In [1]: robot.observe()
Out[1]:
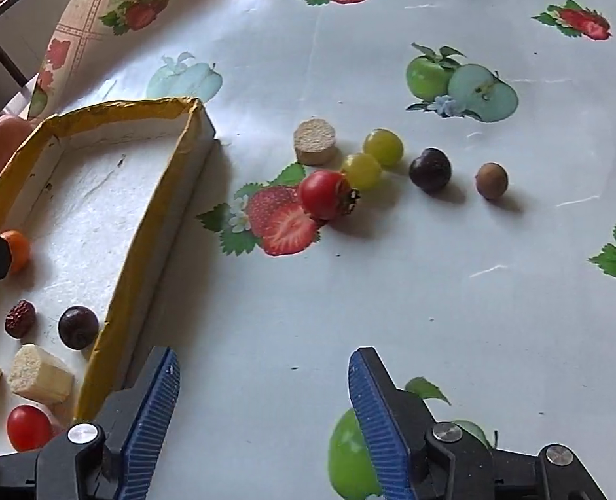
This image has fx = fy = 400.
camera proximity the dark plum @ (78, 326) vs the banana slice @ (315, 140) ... The dark plum
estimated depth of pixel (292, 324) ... 21.5 cm
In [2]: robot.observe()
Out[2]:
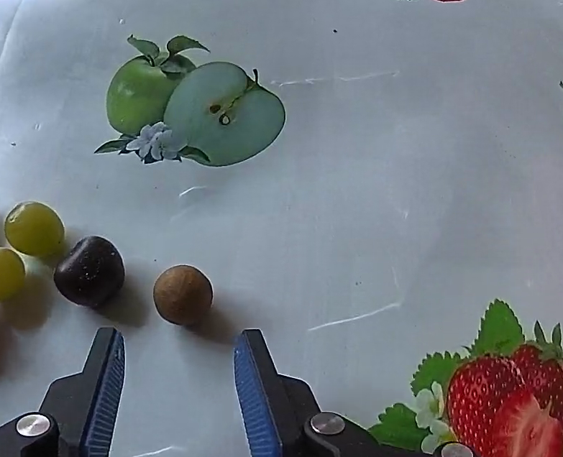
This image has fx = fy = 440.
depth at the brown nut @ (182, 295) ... 14.8 cm
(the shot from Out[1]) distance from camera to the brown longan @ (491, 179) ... 22.2 cm
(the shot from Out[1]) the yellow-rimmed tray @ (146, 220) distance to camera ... 22.3 cm
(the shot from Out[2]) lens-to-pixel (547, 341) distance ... 15.0 cm
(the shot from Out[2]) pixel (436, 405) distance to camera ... 14.1 cm
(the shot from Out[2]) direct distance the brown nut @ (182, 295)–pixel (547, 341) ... 14.4 cm
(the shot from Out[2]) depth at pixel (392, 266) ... 17.0 cm
